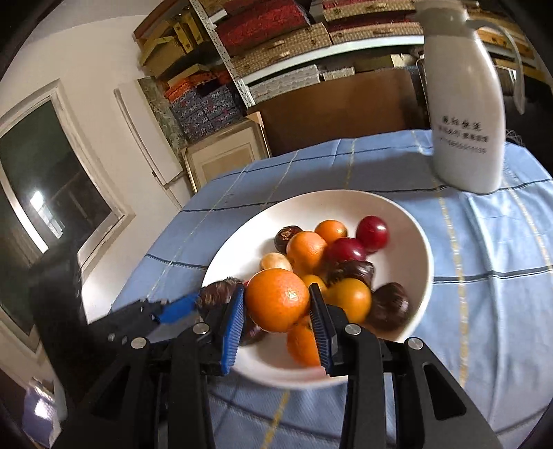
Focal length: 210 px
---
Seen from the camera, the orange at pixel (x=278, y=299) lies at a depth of 0.104 meters.
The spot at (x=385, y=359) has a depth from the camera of 0.062 meters.
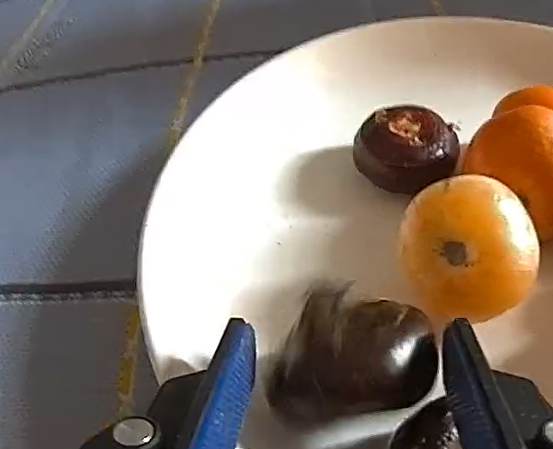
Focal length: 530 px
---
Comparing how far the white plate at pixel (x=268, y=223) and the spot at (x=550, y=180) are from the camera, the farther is the white plate at pixel (x=268, y=223).
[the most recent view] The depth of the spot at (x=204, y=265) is 0.166 meters.
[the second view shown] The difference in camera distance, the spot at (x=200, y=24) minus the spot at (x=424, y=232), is 0.195 meters.
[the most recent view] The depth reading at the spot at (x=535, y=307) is 0.158 meters.
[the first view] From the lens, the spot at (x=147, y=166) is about 1.165 meters away.
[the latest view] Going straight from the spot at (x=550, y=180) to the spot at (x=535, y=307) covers 0.043 meters.
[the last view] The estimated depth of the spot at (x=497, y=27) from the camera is 0.235 meters.
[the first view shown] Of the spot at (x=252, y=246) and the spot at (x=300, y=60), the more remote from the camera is the spot at (x=300, y=60).
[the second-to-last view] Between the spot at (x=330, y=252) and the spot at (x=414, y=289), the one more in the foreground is the spot at (x=414, y=289).
